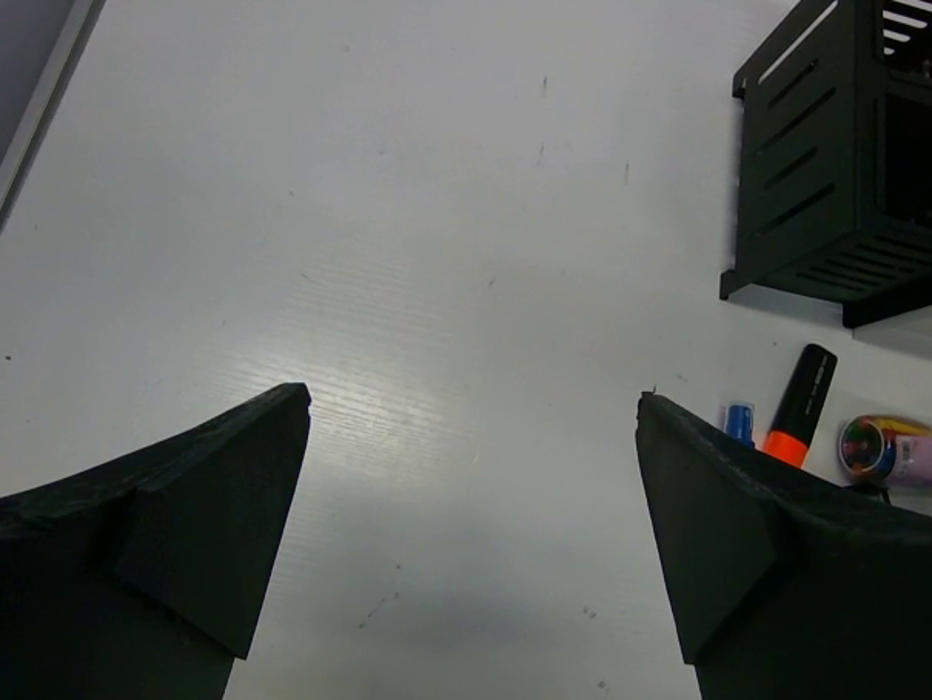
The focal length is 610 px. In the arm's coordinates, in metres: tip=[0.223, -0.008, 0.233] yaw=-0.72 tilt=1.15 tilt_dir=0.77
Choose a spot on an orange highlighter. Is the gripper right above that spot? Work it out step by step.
Orange highlighter: at (797, 404)
Spot straight below the gripper: (411, 458)
Offset right in the image ~ 0.253 m
Offset up in the image ~ 0.040 m
Image right, in the arm's axes = (cos(yaw), sin(yaw)) = (cos(-0.72), sin(-0.72)) = (0.752, -0.659)
Image up, in the arm's axes = (-sin(yaw), cos(yaw)) = (0.659, 0.752)
Move = offset right * image right + offset up * image up = 0.253 * (0.752, -0.659) + 0.040 * (0.659, 0.752) = (0.217, -0.137) m
Target = tip + move = (0.223, -0.008) + (0.217, -0.137) = (0.440, -0.145) m
Distance to move = sqrt(0.217**2 + (-0.137)**2) = 0.257 m
Lined up (within 0.02 m)? 0.257 >= 0.02, so no
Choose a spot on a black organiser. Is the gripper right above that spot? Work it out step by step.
Black organiser: at (834, 161)
Spot straight below the gripper: (411, 458)
Offset right in the image ~ 0.215 m
Offset up in the image ~ 0.158 m
Image right, in the arm's axes = (cos(yaw), sin(yaw)) = (cos(-0.72), sin(-0.72)) = (0.752, -0.659)
Image up, in the arm's axes = (-sin(yaw), cos(yaw)) = (0.659, 0.752)
Move = offset right * image right + offset up * image up = 0.215 * (0.752, -0.659) + 0.158 * (0.659, 0.752) = (0.266, -0.023) m
Target = tip + move = (0.223, -0.008) + (0.266, -0.023) = (0.489, -0.031) m
Distance to move = sqrt(0.266**2 + (-0.023)**2) = 0.267 m
Lined up (within 0.02 m)? 0.267 >= 0.02, so no
